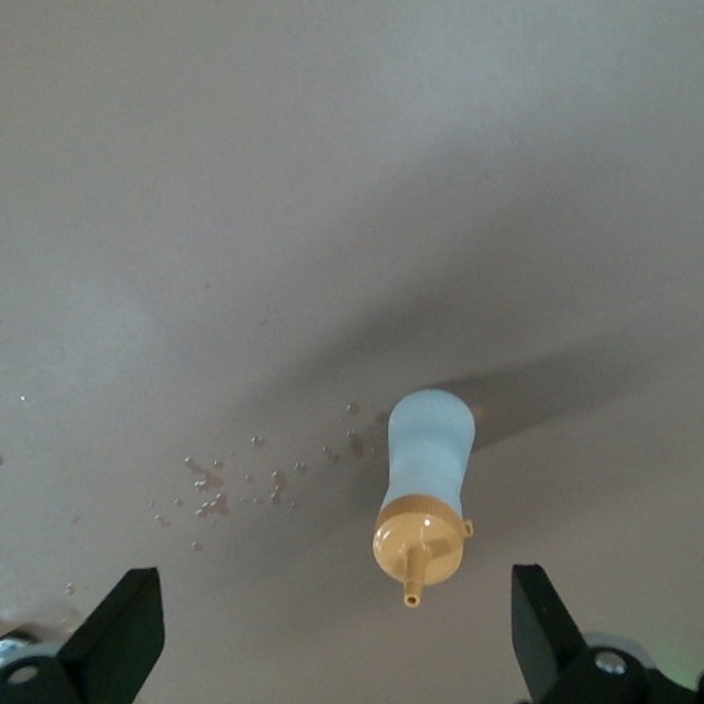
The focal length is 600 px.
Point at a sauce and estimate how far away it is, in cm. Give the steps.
Pixel: (424, 479)
Edges: (385, 493), (461, 502)
Apparent size = sqrt((461 - 385)^2 + (502 - 493)^2) = 77 px
Physical size ≈ 4.8 cm
Depth = focal length * physical size / apparent size = 600 * 4.8 / 77 = 37.4 cm
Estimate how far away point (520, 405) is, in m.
0.477
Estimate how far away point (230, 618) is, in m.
0.606
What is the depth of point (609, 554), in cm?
51.5
